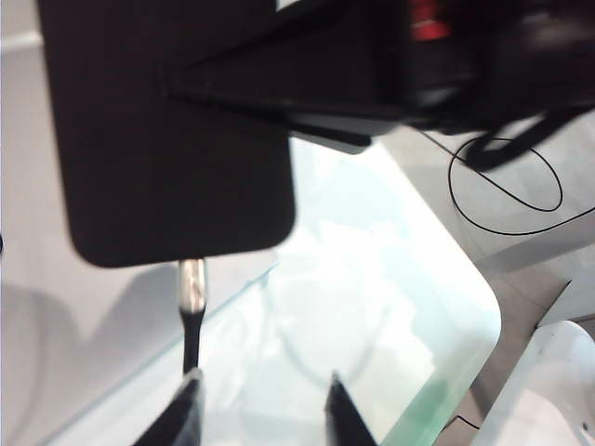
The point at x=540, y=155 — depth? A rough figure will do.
1.82m
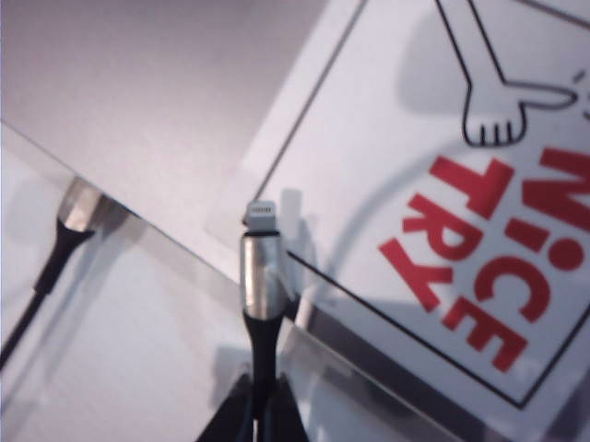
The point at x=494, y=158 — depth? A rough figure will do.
0.09m
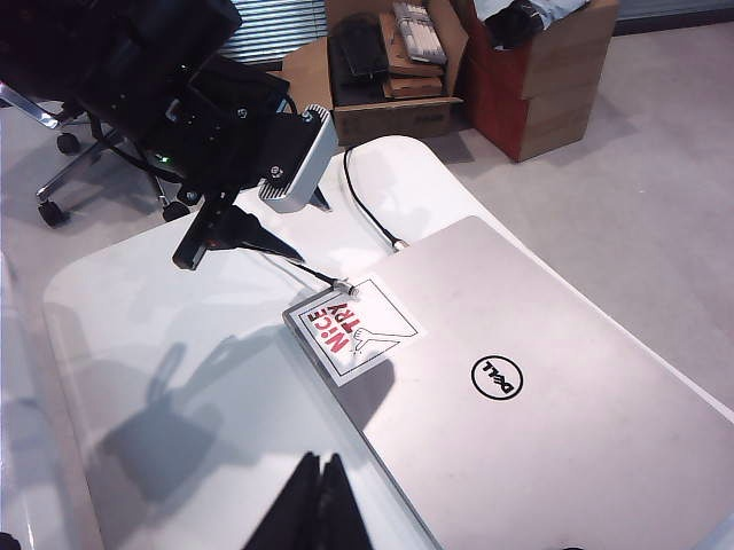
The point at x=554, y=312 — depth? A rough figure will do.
0.46m
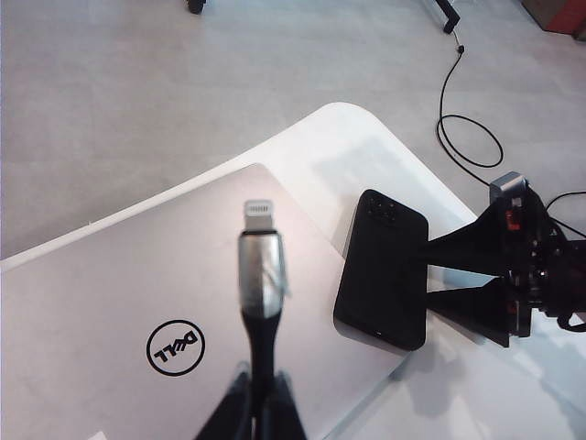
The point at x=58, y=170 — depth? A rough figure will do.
1.14m
